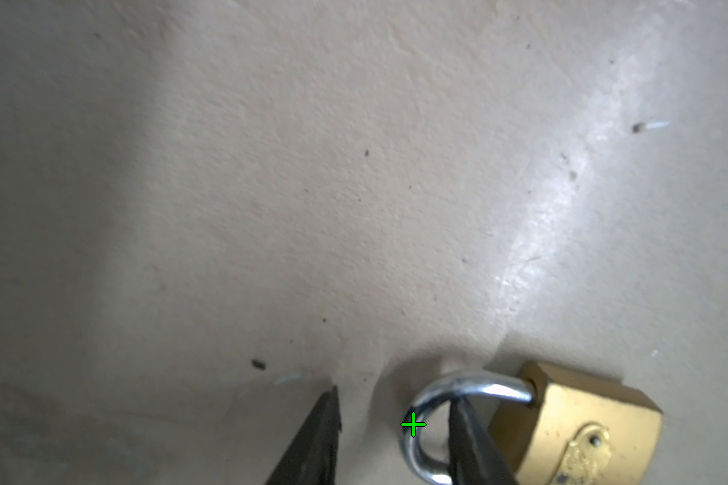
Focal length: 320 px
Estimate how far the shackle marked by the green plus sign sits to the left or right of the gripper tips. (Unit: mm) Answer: 6 mm to the right
